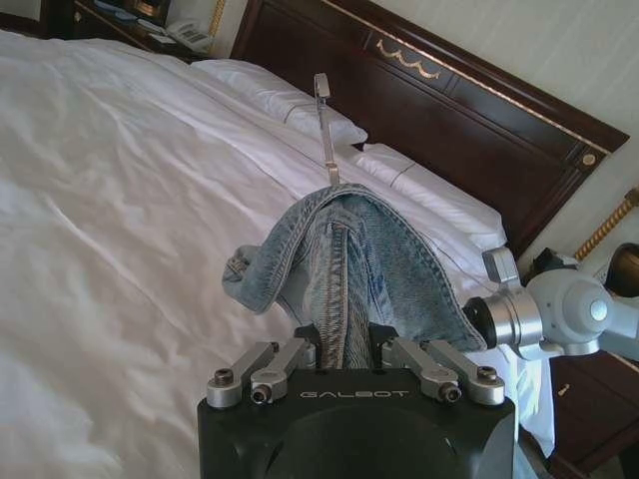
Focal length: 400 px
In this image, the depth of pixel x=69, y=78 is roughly 111.6 centimeters.
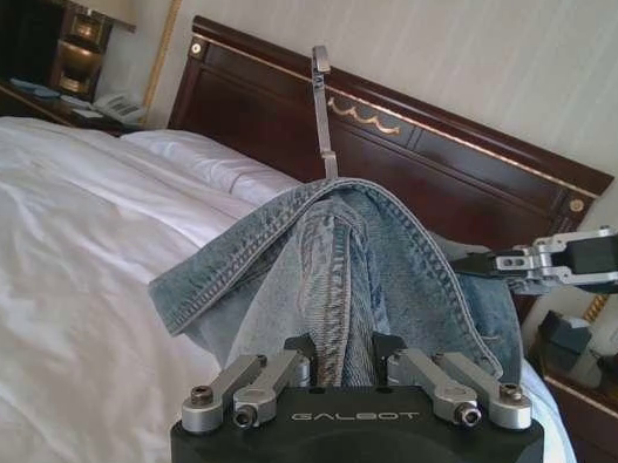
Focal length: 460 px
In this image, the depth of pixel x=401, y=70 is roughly 198.7 centimeters.
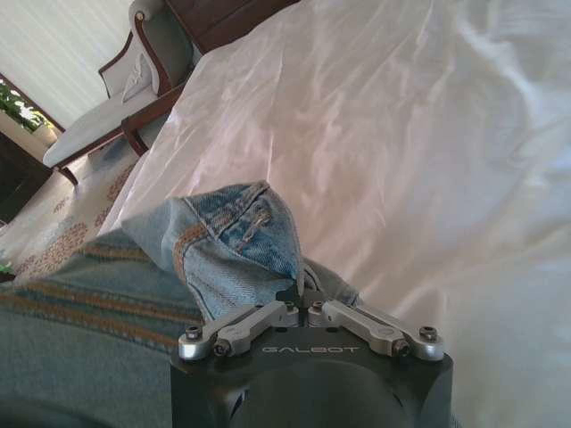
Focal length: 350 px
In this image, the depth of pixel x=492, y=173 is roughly 37.4 centimeters.
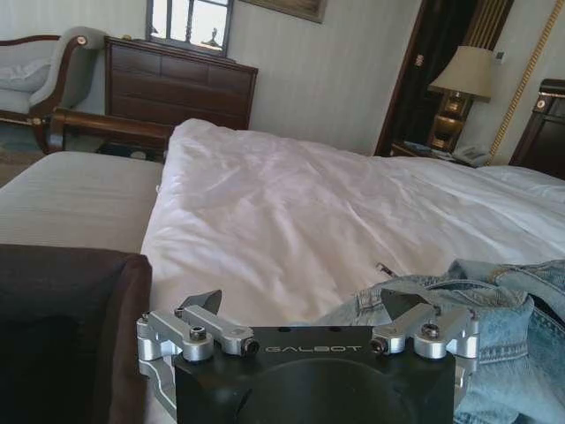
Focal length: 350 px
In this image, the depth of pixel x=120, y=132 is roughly 150.3 centimeters.
